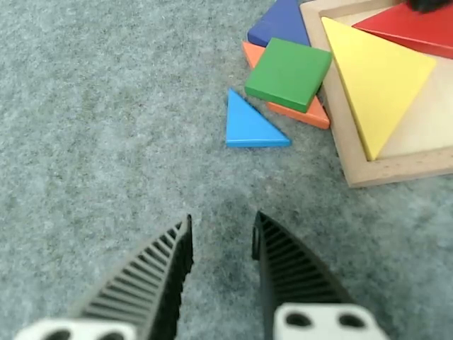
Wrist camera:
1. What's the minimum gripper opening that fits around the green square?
1.3 inches
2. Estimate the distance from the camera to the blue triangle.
6.4 inches
